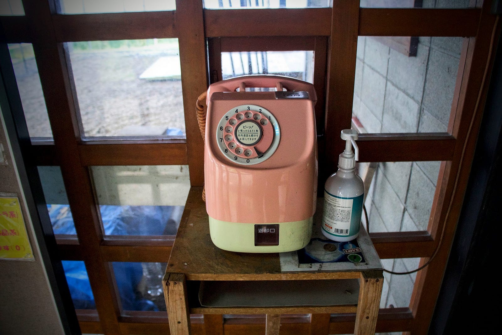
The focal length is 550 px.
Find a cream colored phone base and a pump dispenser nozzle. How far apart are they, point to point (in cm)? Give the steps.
Cream colored phone base: at (260, 235), depth ≈ 106.9 cm
Pump dispenser nozzle: at (348, 153), depth ≈ 108.8 cm
Gap in the image plane ≈ 23.7 cm
Depth gap = 108.8 − 106.9 = 1.9 cm
Distance = √(gap in the image plane² + depth gap²) = √(23.7² + 1.9²) = 23.8 cm
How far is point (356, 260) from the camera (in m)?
1.07
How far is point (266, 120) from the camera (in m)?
1.05
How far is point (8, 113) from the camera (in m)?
1.15
